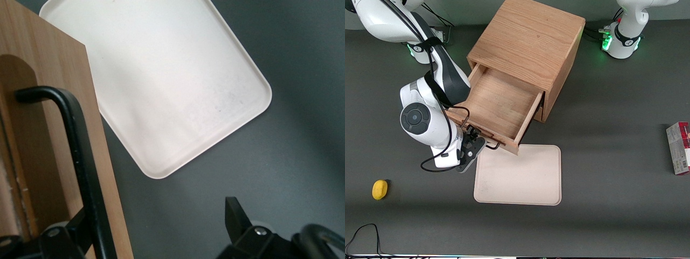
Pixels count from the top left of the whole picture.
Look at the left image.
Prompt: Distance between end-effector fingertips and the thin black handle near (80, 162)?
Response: Estimated at 0.069 m.

